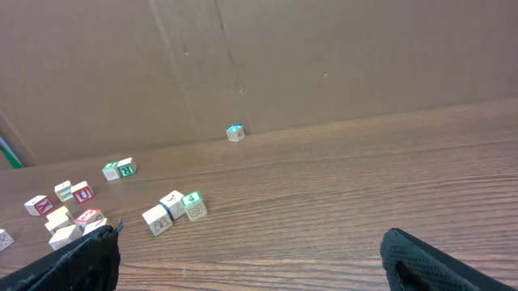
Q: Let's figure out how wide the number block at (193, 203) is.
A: Around 28mm across.
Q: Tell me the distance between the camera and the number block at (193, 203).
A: That's 395mm.
